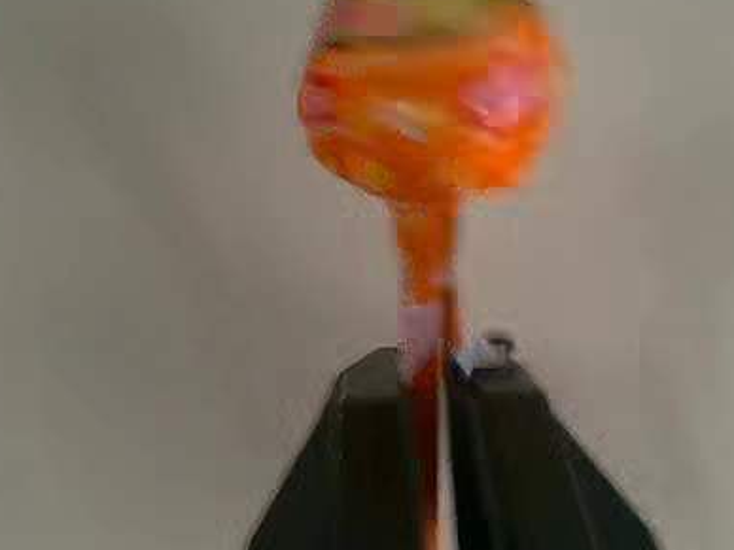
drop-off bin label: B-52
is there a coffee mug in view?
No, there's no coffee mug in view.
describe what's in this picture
A blurry view of dark gripper jaws with a mostly orange, lollipop-like object between them, against a plain greyish background.
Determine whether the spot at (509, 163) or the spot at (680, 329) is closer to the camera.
The spot at (509, 163)
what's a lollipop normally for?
It's a sweet on a stick that people lick or suck on.
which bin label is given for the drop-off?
B-52
